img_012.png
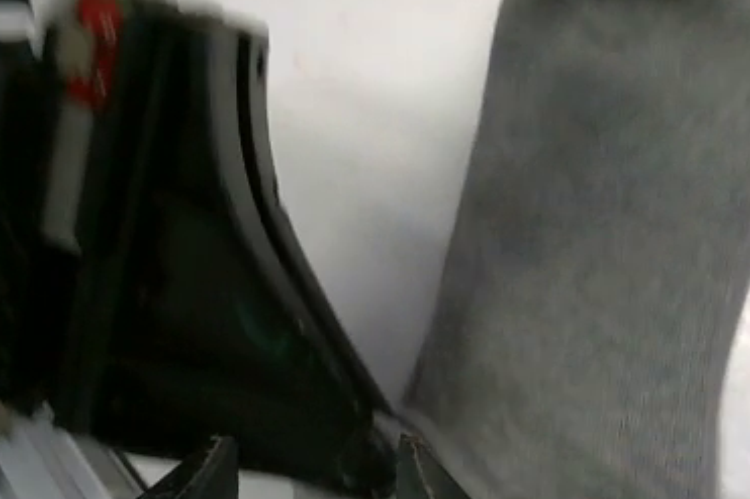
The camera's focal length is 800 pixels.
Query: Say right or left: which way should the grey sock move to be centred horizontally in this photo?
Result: left
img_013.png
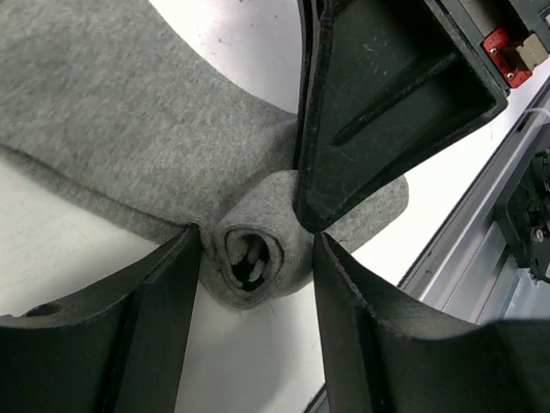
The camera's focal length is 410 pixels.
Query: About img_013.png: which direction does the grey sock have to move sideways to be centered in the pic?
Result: right
